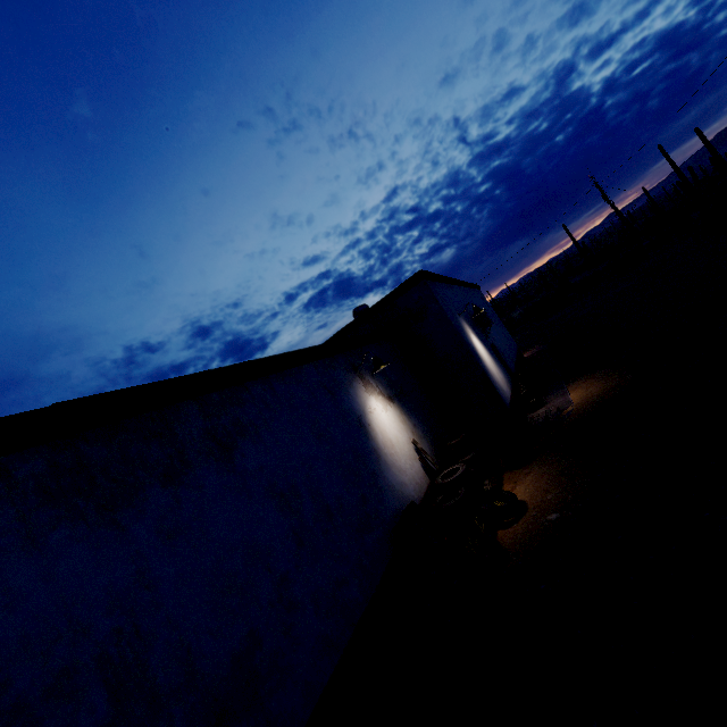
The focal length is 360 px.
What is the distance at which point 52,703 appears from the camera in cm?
218

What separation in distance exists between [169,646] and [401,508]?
3.99 m

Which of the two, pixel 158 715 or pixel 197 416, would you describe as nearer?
pixel 158 715

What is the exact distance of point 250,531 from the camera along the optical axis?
148 inches

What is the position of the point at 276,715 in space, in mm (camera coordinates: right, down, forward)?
(-733, 2964, 3064)

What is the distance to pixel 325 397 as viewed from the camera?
20.0 feet

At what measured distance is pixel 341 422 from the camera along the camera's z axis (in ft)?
19.9

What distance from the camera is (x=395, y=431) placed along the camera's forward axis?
7426mm

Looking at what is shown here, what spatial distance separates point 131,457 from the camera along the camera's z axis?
324 centimetres

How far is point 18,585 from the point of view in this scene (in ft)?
7.61

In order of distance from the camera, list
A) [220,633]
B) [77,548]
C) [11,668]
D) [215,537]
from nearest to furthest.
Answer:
[11,668] → [77,548] → [220,633] → [215,537]

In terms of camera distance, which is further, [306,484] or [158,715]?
[306,484]

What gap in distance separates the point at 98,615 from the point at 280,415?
9.11 feet

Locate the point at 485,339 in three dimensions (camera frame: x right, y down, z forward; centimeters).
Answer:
(427, -85, 1270)

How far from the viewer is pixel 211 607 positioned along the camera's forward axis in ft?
10.2

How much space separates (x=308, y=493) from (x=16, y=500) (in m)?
2.83

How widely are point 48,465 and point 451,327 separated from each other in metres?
8.40

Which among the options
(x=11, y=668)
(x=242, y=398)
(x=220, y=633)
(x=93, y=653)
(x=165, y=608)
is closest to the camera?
(x=11, y=668)

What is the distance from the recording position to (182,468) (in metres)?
3.55

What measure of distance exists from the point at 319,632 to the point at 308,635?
16 centimetres

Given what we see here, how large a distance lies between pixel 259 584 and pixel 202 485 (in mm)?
1108

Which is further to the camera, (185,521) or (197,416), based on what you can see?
(197,416)

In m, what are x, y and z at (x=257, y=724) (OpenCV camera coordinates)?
(-0.85, 2.90, 2.92)
